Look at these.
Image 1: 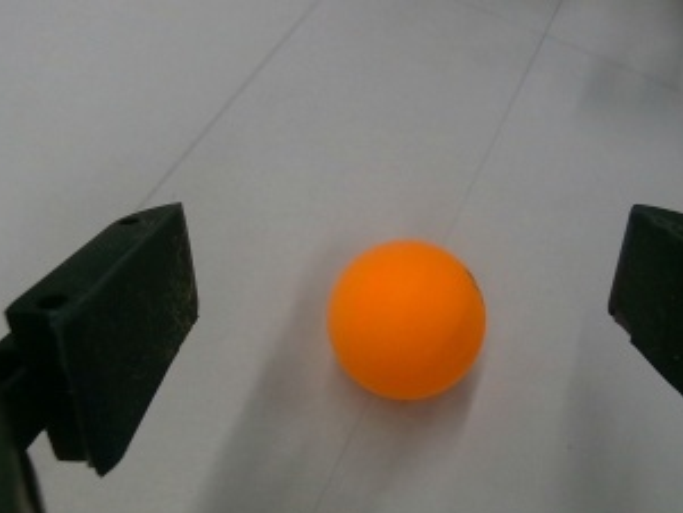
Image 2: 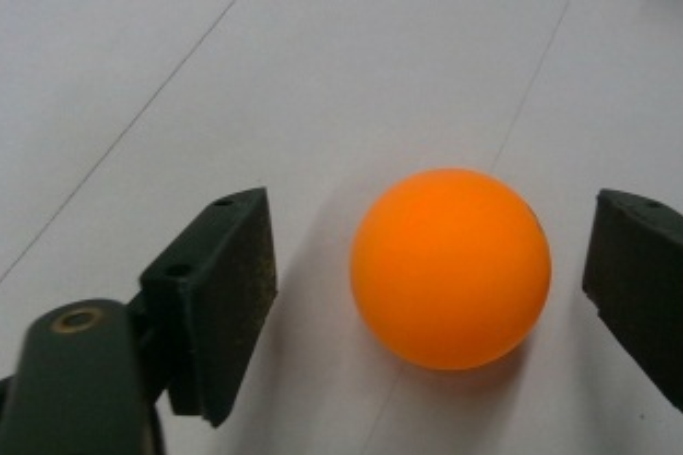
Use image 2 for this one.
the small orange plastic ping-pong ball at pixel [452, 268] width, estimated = 1.4 inches
